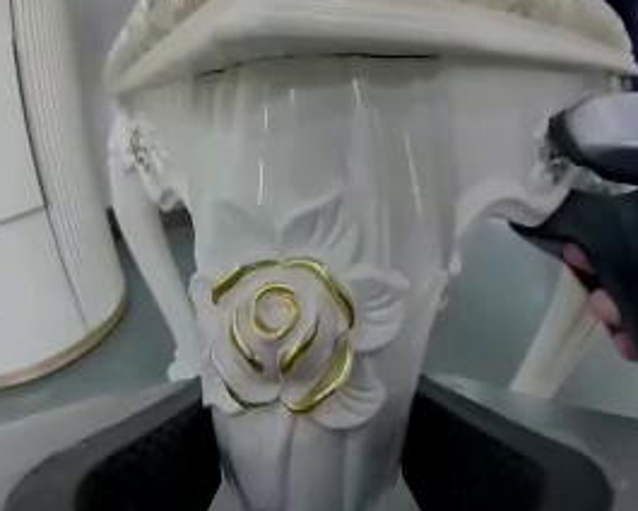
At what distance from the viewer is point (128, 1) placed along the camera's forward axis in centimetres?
69.9

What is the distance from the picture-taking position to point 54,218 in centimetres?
47.2

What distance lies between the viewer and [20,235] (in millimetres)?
435

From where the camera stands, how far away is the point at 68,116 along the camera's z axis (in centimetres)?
46.1

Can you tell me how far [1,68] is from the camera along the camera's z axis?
351 millimetres

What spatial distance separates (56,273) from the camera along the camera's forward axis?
0.489 metres

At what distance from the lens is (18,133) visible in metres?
0.396

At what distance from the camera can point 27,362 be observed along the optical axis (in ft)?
1.584

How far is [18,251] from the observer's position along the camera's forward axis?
0.438 meters
